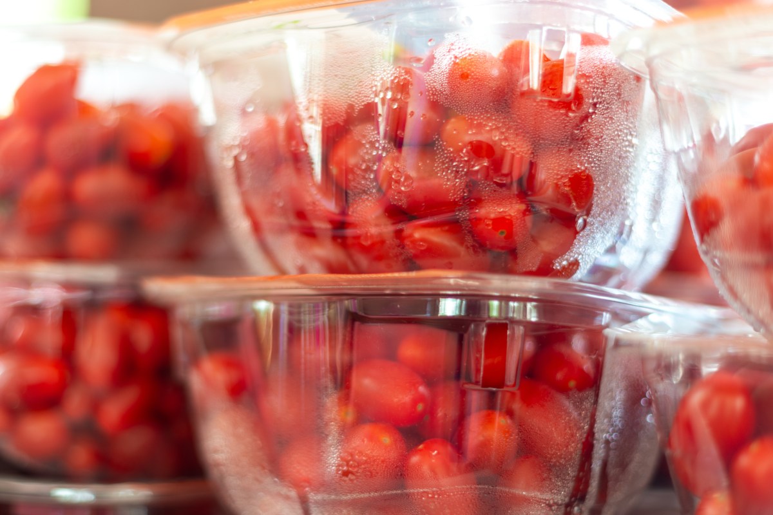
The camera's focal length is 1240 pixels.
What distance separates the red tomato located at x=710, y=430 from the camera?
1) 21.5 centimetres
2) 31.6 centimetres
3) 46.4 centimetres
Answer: 2)
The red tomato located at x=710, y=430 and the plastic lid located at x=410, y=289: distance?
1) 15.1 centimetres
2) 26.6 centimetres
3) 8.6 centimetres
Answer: 3)
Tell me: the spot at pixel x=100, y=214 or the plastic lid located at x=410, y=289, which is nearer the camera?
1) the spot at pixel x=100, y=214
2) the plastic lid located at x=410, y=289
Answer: 2)
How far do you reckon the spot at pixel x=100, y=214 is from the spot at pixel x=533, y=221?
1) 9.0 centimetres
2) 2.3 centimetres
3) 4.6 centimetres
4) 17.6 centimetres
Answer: 4)
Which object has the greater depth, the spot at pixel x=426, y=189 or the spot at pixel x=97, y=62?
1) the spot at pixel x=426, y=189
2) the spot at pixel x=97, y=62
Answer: 2)
